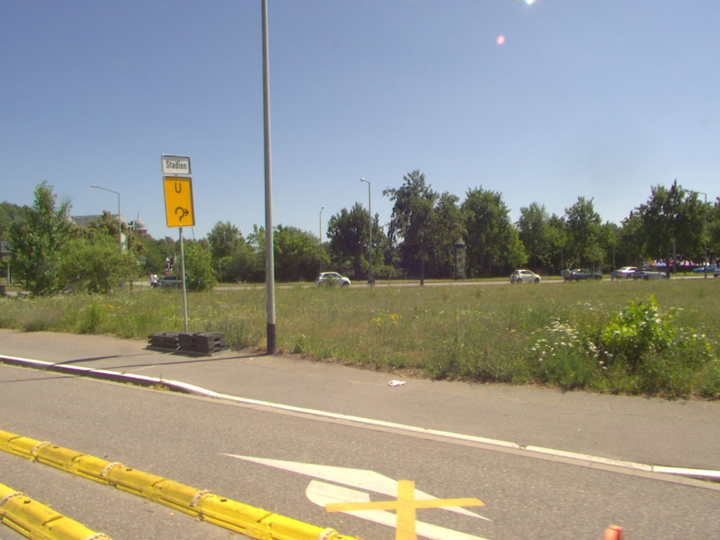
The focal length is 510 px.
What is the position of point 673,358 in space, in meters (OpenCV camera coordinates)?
(3.75, 1.01, 5.94)

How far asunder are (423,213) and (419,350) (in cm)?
3908

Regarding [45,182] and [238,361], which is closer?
[238,361]

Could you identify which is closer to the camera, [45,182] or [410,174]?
[45,182]

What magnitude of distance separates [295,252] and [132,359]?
6281 centimetres

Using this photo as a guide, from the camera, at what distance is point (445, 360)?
7.55 meters

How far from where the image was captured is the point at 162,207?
940cm

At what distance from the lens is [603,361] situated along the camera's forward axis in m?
6.88

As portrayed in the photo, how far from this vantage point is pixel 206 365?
326 inches

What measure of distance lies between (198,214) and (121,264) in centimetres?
2381

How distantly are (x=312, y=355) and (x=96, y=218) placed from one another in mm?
75898

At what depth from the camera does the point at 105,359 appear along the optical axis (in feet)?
29.5

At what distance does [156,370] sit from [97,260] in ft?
82.3

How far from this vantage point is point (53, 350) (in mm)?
10155

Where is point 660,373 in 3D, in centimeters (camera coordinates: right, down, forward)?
(360, 119, 594)

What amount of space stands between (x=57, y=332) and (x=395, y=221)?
38.1 meters

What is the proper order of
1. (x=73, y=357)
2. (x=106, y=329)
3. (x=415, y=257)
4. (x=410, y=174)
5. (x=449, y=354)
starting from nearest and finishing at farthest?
(x=449, y=354)
(x=73, y=357)
(x=106, y=329)
(x=410, y=174)
(x=415, y=257)

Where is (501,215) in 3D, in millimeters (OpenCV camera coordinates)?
(21138, -7763, 75190)

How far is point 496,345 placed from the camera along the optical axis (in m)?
8.53

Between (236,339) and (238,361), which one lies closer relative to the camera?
(238,361)

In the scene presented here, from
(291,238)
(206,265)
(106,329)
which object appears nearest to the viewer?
(106,329)

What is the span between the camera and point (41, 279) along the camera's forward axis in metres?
27.3

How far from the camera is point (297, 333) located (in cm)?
1126
